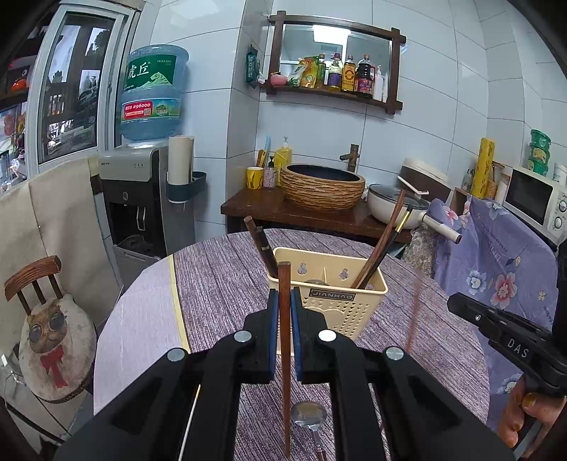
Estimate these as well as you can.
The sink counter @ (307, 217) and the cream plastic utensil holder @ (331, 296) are 59.4cm apart.
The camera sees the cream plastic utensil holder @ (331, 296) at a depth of 23.3cm.
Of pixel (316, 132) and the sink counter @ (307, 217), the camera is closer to the sink counter @ (307, 217).
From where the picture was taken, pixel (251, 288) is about 43.4cm away.
